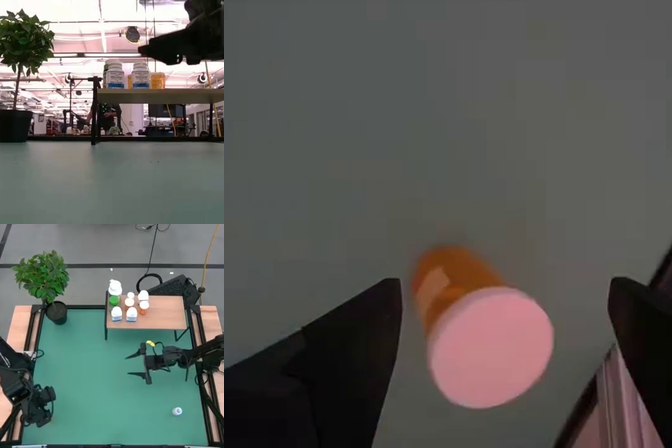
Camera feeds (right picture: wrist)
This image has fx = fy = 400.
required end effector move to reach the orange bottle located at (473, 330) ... 0.9 centimeters to the left, 2.9 centimeters down, 2.7 centimeters forward
